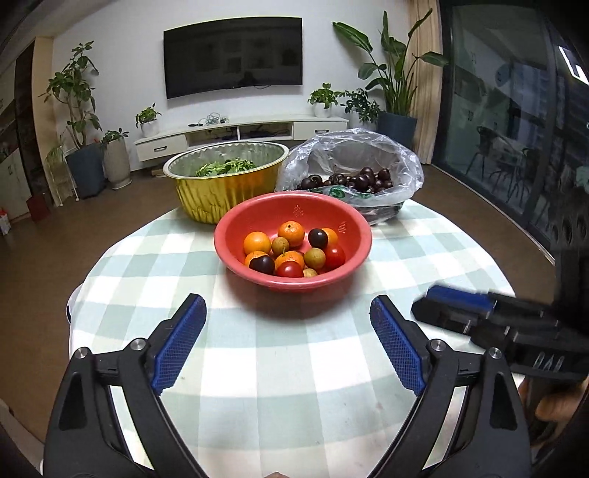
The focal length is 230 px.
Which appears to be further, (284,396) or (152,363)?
(284,396)

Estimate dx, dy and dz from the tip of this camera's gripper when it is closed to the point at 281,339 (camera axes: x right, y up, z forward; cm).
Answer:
(-0.6, -7.3, 8.8)

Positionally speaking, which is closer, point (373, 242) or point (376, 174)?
point (373, 242)

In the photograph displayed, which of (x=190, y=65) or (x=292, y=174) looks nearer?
(x=292, y=174)

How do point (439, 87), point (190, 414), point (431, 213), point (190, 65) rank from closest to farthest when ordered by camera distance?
point (190, 414), point (431, 213), point (190, 65), point (439, 87)

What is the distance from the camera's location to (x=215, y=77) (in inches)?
67.55

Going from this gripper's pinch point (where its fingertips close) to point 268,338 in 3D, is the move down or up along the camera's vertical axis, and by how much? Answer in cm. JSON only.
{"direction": "down", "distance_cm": 7.2}

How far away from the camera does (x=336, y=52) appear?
1.757 metres

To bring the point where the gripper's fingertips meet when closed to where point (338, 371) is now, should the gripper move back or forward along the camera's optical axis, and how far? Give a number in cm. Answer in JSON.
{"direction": "forward", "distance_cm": 5.6}

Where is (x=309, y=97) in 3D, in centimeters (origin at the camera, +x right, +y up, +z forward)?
(23.2, 144.2, 203.9)

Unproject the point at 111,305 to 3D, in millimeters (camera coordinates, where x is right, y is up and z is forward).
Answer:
(-244, -97, 234)

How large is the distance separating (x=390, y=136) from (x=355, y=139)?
2.036 m

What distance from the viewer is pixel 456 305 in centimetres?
10.3

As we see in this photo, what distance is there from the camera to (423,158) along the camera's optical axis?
7.448ft

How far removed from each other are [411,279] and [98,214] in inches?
84.59

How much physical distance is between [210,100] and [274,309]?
2.292m

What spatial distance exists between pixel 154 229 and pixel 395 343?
1.414ft

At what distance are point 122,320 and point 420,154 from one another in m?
2.938

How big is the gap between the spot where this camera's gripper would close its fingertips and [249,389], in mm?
120

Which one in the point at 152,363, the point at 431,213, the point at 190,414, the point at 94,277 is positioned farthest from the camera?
the point at 431,213

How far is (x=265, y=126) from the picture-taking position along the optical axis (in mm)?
2070

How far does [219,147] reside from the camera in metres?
0.502

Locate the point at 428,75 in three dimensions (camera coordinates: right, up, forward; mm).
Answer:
(1586, 1803, 1703)

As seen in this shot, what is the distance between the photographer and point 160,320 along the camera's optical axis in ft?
0.752

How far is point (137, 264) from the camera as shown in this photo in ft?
0.997

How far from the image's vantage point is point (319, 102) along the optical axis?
73.51 inches

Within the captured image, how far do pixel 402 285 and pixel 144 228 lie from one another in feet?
1.507
